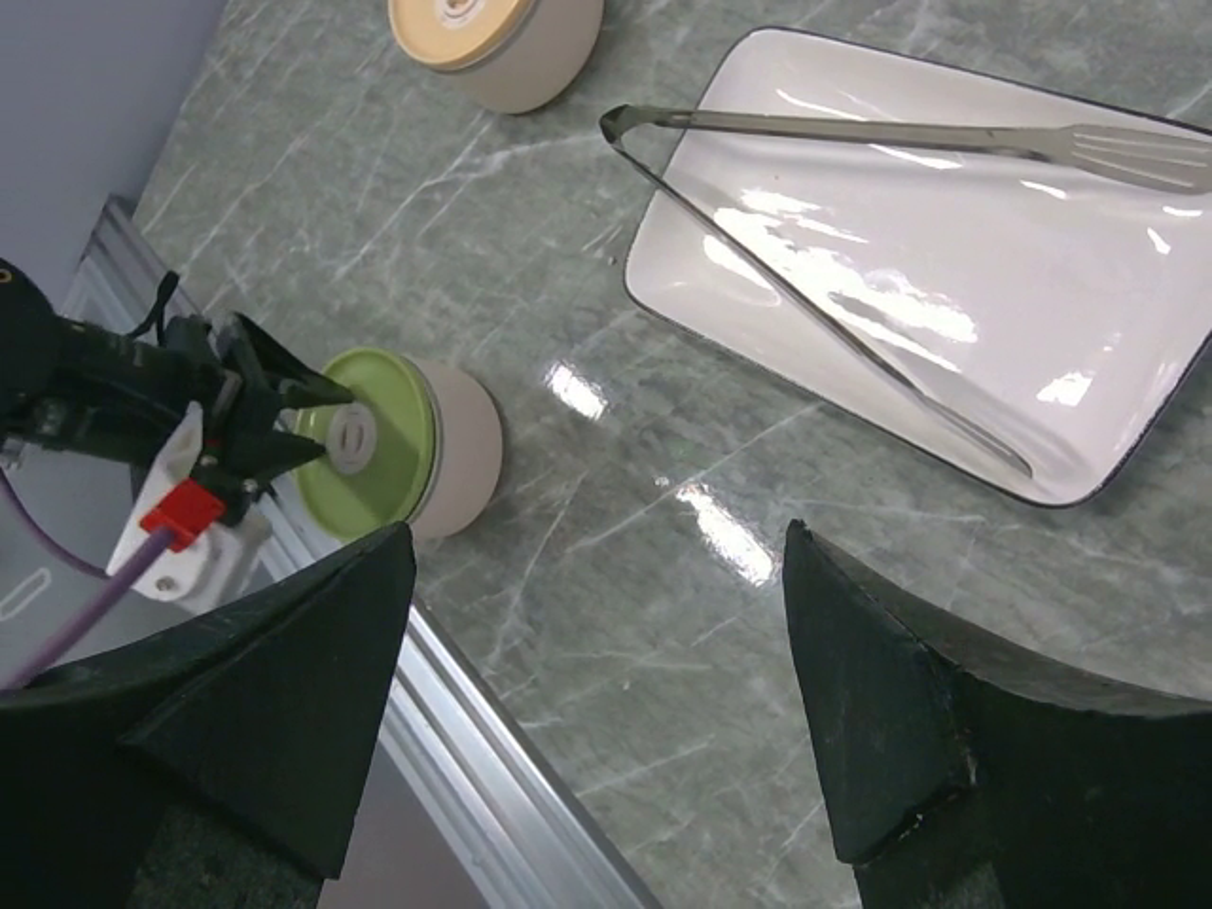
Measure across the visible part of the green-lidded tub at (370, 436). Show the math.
Real size ≈ 10.9 cm
Opposite edges: (322, 444), (502, 444)
Apparent size = 502 - 322 = 180 px
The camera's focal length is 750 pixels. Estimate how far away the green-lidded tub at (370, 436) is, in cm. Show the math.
Depth = focal length · real size / apparent size = 750 · 10.9 / 180 = 45.4 cm
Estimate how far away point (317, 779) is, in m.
0.104
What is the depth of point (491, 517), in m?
0.475
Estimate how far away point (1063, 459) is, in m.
0.297
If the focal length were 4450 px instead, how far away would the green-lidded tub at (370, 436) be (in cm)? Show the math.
Depth = focal length · real size / apparent size = 4450 · 10.9 / 180 = 269.5 cm
